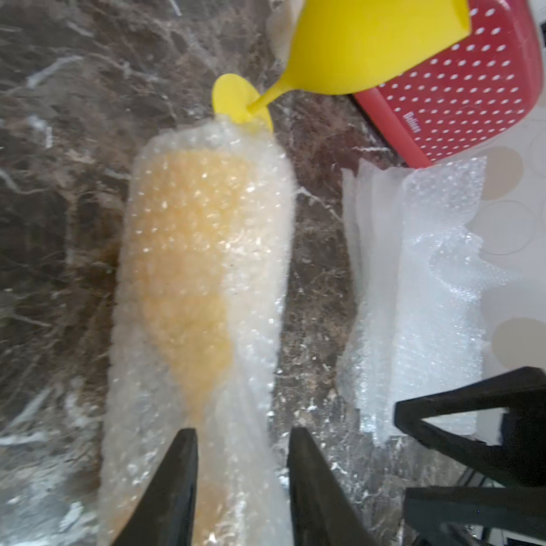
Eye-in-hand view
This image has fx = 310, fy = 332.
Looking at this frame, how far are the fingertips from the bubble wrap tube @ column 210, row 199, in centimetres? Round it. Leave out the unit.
10
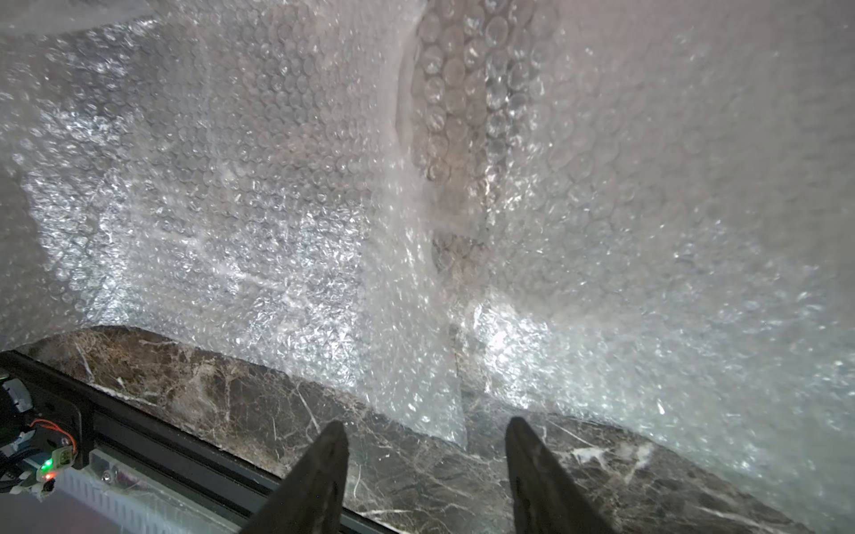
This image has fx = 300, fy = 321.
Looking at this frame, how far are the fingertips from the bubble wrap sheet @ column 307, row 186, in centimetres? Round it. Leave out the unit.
17
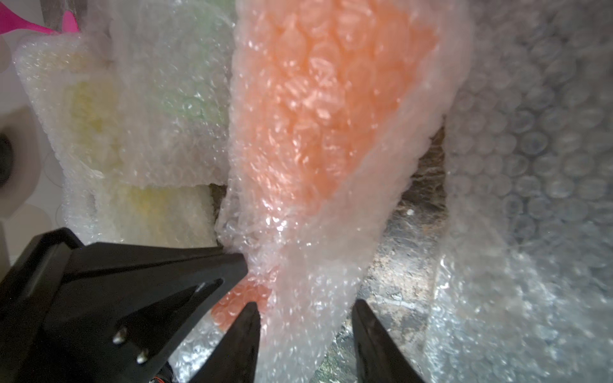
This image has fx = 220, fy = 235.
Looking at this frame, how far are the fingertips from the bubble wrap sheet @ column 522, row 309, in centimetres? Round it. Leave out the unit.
12
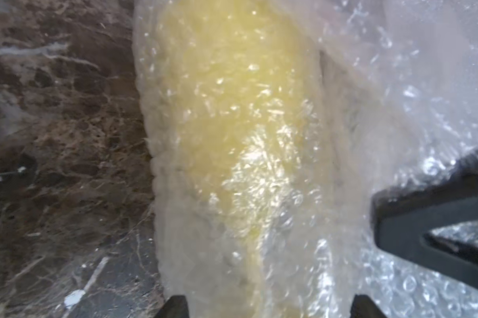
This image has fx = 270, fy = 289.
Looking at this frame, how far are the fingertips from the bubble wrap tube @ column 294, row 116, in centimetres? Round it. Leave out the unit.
8
